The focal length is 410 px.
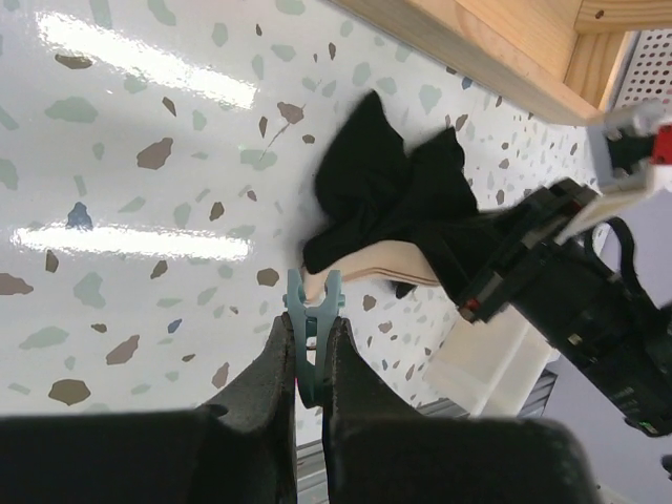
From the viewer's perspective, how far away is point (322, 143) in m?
0.289

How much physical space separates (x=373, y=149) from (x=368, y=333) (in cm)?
17.5

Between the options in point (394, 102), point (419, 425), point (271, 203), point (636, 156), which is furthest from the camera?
point (394, 102)

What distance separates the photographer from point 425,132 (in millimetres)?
354

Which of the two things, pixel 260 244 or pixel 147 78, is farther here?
pixel 260 244

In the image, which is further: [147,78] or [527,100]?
[527,100]

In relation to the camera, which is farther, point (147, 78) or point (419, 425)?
point (147, 78)

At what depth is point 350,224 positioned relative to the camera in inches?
11.65

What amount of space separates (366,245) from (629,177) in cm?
16.3

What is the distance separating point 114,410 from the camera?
0.254 m

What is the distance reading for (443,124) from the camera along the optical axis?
0.364m

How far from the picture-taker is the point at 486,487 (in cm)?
3.0

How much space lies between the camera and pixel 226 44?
8.93 inches

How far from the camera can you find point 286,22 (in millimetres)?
244

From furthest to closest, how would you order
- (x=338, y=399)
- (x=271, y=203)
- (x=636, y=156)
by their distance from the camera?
1. (x=271, y=203)
2. (x=636, y=156)
3. (x=338, y=399)

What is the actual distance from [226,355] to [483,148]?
0.316 metres

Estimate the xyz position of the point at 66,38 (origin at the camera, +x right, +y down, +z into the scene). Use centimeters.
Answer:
(-12.5, -9.8, 18.3)

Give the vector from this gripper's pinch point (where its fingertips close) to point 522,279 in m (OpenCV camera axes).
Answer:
(0.113, -0.010, 0.091)

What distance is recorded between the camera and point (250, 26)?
0.760ft

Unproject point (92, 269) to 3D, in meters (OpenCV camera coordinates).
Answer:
(-0.136, 0.008, 0.220)

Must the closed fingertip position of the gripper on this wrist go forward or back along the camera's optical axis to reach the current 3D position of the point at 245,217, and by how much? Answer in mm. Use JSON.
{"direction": "forward", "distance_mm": 121}

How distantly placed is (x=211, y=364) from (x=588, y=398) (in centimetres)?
77.6

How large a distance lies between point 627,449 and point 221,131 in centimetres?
87.3

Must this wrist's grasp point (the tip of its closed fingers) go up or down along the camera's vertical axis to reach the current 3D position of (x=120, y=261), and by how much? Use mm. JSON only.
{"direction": "up", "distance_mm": 21}

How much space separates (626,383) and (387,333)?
0.220 m

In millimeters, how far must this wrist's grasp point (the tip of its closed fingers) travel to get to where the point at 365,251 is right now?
160

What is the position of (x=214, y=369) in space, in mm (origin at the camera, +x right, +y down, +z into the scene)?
(-92, 82, 293)
